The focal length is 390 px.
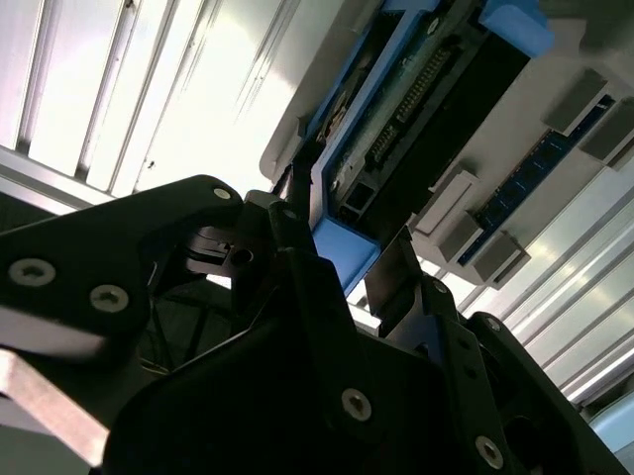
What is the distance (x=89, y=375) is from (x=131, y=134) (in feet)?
0.790

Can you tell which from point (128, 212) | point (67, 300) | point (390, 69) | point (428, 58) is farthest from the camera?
point (390, 69)

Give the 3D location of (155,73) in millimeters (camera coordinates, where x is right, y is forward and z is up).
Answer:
(-101, 246, 102)

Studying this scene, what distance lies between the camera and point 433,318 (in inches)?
3.96

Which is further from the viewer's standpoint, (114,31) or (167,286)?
(114,31)

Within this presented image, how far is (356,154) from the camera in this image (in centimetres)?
12.3

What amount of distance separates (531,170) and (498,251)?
0.216 ft

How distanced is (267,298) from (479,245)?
0.718 feet

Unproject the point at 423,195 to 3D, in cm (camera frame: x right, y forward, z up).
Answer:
(3.3, 11.8, 1.2)

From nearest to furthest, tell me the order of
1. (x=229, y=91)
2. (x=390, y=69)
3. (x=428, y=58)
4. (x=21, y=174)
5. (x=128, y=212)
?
(x=128, y=212), (x=428, y=58), (x=390, y=69), (x=229, y=91), (x=21, y=174)

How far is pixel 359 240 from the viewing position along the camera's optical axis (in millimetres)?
119

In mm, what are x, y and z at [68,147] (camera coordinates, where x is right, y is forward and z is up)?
(-170, 268, 61)

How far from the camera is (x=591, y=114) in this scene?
0.762 feet

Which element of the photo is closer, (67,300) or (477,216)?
(67,300)

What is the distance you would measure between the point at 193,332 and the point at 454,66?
1.348m

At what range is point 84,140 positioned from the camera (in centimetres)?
26.6

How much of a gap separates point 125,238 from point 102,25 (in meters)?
0.219

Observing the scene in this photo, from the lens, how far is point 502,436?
7.1cm

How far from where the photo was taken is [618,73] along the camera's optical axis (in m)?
0.115

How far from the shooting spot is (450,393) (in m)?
0.076

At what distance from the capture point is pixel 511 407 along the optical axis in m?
0.094

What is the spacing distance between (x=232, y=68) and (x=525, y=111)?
18.9cm

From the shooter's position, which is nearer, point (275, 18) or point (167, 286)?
point (167, 286)
